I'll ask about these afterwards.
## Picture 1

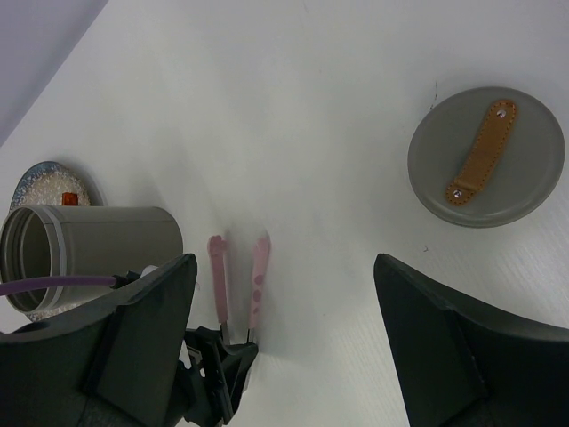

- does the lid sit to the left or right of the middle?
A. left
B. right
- B.
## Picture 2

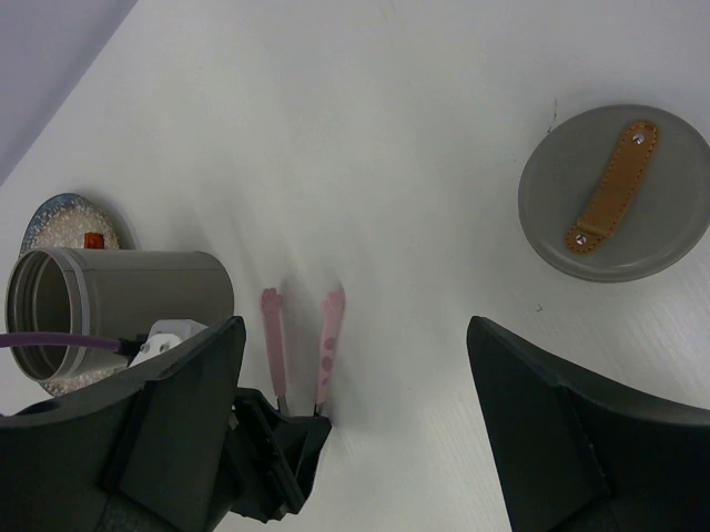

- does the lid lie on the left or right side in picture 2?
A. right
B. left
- A.
